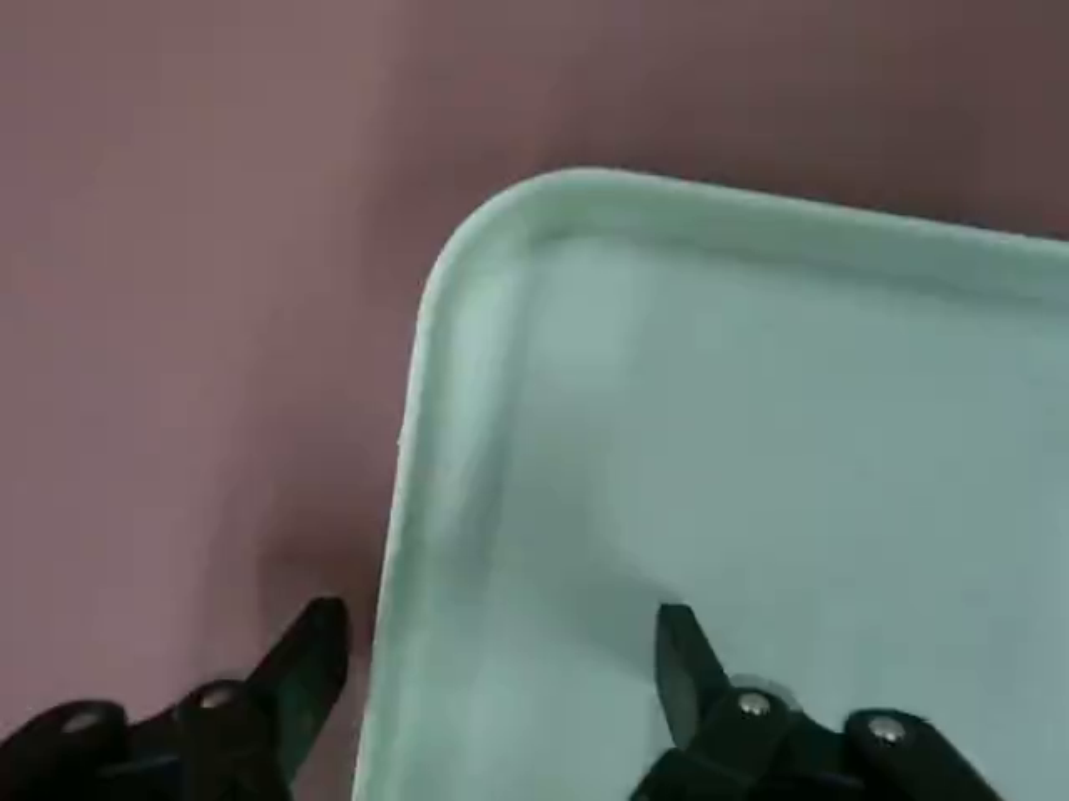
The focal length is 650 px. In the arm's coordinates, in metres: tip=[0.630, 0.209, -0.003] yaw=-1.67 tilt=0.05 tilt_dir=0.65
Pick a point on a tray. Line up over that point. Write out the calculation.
Tray: pixel (777, 416)
Where the gripper would land: (503, 619)
Gap right in the image ≈ 0.062 m
Gap up in the image ≈ 0.050 m
Image right, in the arm's axes = (cos(yaw), sin(yaw)) = (cos(-1.67), sin(-1.67)) = (-0.099, -0.995)
Image up, in the arm's axes = (-sin(yaw), cos(yaw)) = (0.995, -0.099)
Move = gap right × image right + gap up × image up = 0.062 × (-0.099, -0.995) + 0.050 × (0.995, -0.099) = (0.044, -0.067) m
Goal = tip + move = (0.630, 0.209) + (0.044, -0.067) = (0.674, 0.142) m
Length of the move = √(0.044² + (-0.067)²) = 0.080 m
Already lined up (within 0.02 m)? 0.080 ≥ 0.02, so no
